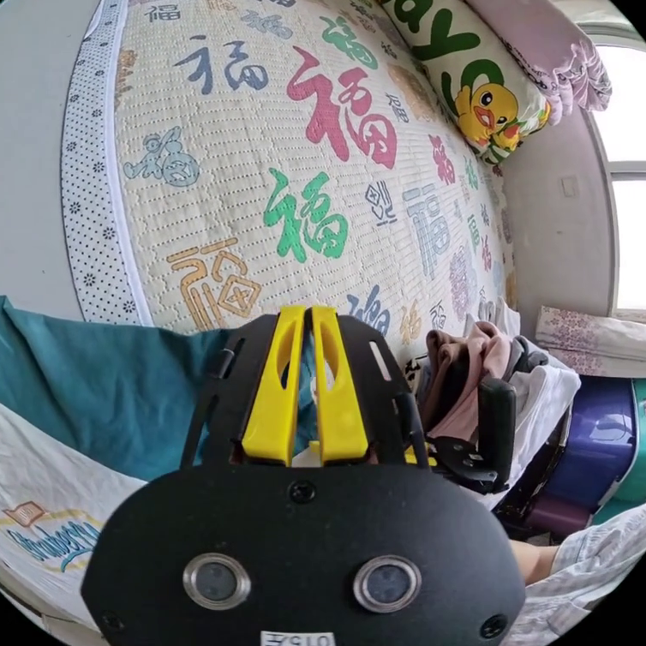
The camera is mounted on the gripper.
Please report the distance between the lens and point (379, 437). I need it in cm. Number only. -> 6.7
